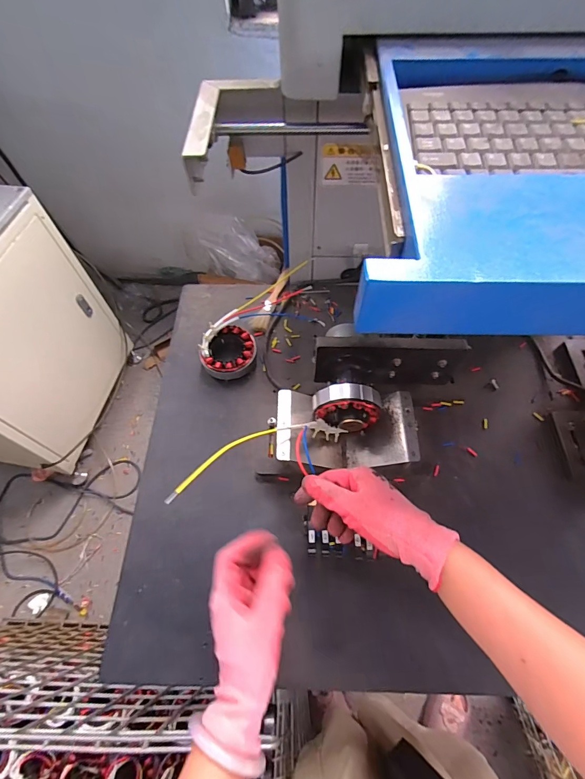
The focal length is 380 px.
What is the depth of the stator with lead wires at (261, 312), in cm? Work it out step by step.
Endpoints: (306, 260), (219, 380)
True size: about 24.9 cm
Size in pixels = sqrt((306 - 219)^2 + (380 - 260)^2) = 148 px
Depth = focal length * true size / size in pixels = 380 * 24.9 / 148 = 63.9 cm
